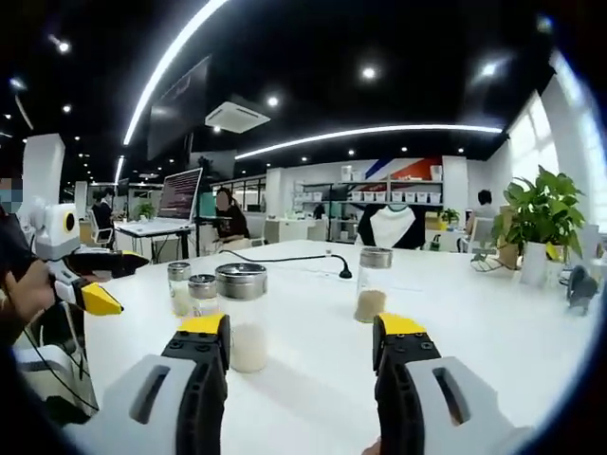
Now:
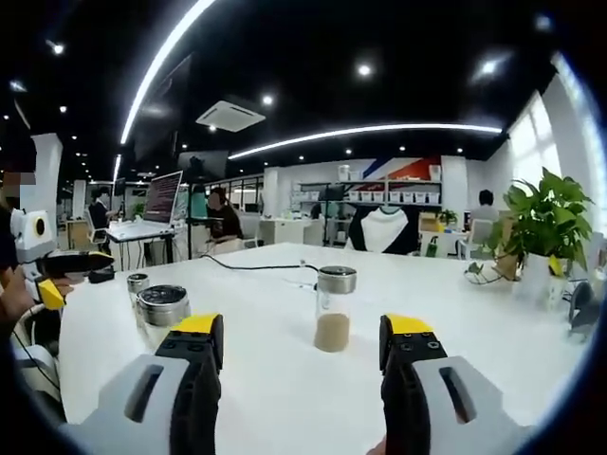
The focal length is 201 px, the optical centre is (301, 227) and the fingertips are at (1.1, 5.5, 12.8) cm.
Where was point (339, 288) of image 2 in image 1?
[378, 263]
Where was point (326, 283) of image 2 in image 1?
[368, 260]
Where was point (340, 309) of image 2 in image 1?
[376, 286]
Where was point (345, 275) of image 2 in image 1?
[386, 252]
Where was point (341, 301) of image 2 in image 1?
[377, 280]
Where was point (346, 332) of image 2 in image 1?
[380, 309]
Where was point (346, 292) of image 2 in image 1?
[385, 267]
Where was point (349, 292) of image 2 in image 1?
[387, 267]
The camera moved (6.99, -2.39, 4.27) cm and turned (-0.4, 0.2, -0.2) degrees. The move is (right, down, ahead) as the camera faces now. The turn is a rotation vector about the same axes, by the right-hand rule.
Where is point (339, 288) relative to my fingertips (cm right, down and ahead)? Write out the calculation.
Match in image 1: (378, 263)
Lens distortion: too large to triangulate
Depth: about 24.6 cm
Right of the camera: about 4.8 cm
Down from the camera: about 7.9 cm
Offset = (right, down, depth) - fingertips = (4.8, 7.9, 24.6) - (1.1, 5.5, 12.8) = (3.7, 2.4, 11.8) cm
Is that point where the fingertips would close? no
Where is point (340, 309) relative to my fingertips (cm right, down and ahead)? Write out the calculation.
Match in image 1: (376, 286)
Lens distortion: too large to triangulate
Depth: about 25.0 cm
Right of the camera: about 5.1 cm
Down from the camera: about 11.1 cm
Offset = (right, down, depth) - fingertips = (5.1, 11.1, 25.0) - (1.1, 5.5, 12.8) = (4.0, 5.6, 12.2) cm
Is that point where the fingertips would close? no
